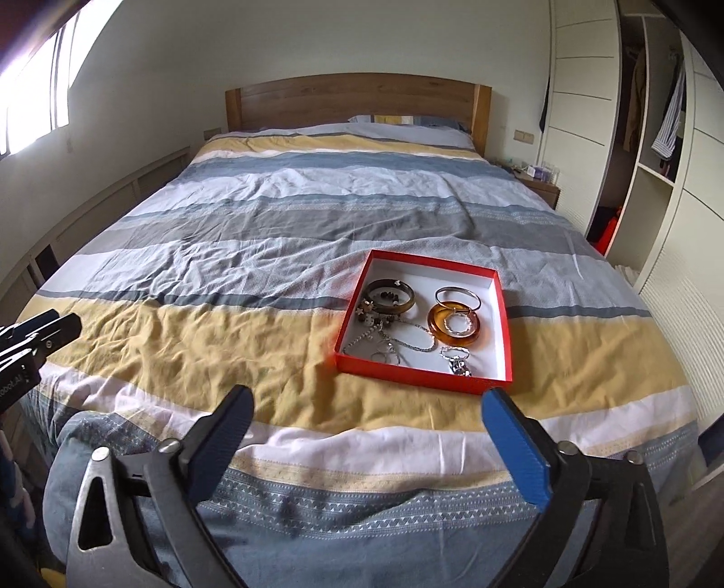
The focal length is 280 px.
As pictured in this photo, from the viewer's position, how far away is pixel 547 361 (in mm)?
319

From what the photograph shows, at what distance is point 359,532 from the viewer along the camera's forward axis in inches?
7.14

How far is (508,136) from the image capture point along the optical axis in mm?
1575

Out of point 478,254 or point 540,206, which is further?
point 540,206

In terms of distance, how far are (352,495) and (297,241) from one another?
451 millimetres

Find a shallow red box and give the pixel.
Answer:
(509, 335)

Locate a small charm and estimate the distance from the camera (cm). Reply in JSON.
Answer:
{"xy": [459, 364], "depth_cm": 31.5}

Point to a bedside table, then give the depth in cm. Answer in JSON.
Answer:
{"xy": [539, 186], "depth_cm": 146.1}

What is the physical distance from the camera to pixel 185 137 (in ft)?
5.199

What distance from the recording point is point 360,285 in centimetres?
38.6

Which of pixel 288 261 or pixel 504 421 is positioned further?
pixel 288 261

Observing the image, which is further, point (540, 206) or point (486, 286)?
point (540, 206)

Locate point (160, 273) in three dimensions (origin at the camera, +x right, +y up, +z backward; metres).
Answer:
(-0.423, 0.072, -0.453)

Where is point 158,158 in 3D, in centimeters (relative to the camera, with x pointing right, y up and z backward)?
(-151.0, 108.6, -136.4)

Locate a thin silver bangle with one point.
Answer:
(458, 296)

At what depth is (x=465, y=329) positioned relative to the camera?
370 millimetres

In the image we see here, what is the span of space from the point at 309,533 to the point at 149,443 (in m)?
0.190

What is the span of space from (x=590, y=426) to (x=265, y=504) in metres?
0.366

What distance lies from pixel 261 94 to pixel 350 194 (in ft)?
5.034

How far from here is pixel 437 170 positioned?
96.8 cm

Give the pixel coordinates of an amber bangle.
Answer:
[456, 327]

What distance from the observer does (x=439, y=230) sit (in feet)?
1.845

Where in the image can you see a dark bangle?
(390, 295)
